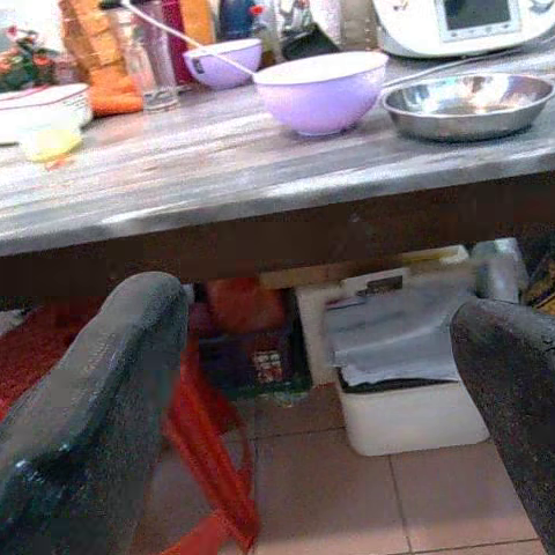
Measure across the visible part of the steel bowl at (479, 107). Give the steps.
True span ≈ 13.8 cm
Edge pixels: (384, 107), (544, 107)
Apparent span = 544 - 384 = 160 px
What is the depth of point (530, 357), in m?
0.077
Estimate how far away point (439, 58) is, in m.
0.753
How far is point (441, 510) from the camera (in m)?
0.894
